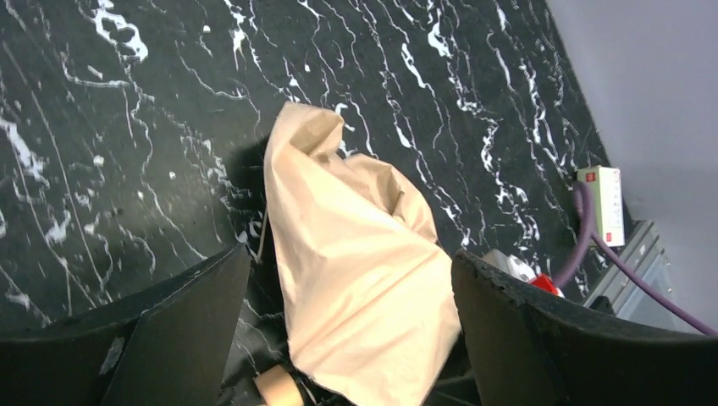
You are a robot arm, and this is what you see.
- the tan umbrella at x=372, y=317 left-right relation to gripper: Right
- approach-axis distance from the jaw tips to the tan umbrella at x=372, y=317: 1.0 in
